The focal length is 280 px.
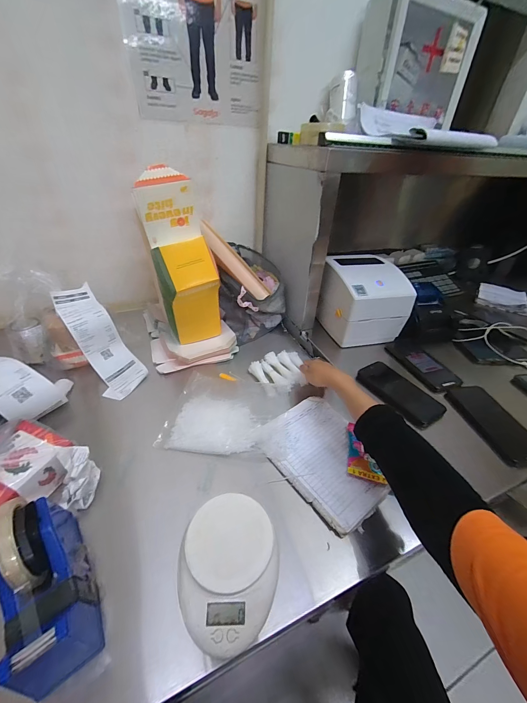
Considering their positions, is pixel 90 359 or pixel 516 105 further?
pixel 516 105

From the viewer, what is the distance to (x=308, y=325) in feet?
2.46

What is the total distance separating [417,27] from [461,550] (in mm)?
1014

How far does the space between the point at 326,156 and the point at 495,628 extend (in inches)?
26.50

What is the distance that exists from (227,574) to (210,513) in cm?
6.7

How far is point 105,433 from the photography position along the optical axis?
0.70 m

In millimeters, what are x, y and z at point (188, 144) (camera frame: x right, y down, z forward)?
(-186, -510, 687)

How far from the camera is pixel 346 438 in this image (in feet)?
1.64

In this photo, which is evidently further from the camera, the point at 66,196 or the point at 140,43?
the point at 66,196

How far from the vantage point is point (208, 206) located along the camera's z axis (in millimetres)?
793

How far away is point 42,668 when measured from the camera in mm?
250

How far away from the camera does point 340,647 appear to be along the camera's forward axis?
83.2cm

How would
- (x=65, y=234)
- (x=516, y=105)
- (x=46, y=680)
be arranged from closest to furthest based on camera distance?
(x=46, y=680)
(x=65, y=234)
(x=516, y=105)

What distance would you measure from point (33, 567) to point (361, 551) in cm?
45.5

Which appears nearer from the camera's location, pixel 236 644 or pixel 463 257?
pixel 236 644

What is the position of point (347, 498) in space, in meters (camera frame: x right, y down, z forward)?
(0.124, 0.218, 0.412)

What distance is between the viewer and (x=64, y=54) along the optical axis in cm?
53.0

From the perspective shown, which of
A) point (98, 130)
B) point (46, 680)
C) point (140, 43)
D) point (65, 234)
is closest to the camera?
point (46, 680)

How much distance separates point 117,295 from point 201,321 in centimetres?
31.4

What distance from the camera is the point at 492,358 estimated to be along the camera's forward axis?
0.67 metres

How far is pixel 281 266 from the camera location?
80.1 centimetres

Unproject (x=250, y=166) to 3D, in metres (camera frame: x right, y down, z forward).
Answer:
(-0.037, -0.505, 0.759)

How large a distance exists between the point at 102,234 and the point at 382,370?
2.553 ft
